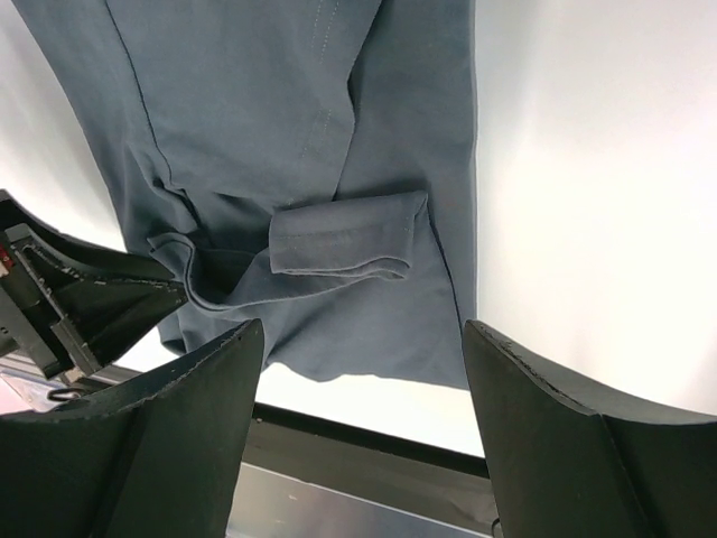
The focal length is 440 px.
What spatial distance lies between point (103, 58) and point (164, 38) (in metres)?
0.052

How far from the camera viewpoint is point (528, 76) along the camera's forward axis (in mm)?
200

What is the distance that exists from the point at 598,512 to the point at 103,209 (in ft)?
1.303

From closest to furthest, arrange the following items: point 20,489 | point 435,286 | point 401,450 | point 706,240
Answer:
1. point 20,489
2. point 706,240
3. point 435,286
4. point 401,450

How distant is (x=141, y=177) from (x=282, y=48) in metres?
0.157

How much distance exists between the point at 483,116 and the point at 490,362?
0.147 metres

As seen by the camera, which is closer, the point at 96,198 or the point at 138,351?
the point at 96,198

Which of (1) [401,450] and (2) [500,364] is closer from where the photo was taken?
(2) [500,364]

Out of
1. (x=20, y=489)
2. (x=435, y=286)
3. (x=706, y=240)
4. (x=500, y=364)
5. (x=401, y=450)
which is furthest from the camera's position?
(x=401, y=450)

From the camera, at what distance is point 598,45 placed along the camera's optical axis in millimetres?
183

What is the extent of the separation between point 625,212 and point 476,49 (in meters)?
0.115

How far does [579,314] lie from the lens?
0.902ft

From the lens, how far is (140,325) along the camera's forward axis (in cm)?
30.0

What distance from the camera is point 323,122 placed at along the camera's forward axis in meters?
0.235

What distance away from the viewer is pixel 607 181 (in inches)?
8.56

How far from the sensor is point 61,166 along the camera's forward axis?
0.343 meters

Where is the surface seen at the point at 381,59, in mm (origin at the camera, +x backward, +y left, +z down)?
(-203, -11, -99)

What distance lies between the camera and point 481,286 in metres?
0.286

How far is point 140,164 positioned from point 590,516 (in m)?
0.316

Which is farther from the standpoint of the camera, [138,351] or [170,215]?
[138,351]

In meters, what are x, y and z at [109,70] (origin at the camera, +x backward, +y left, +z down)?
(-0.260, 0.150, -0.121)

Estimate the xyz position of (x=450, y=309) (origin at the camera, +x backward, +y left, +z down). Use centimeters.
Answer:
(-29.4, -6.3, 2.8)

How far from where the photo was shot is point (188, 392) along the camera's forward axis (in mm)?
86
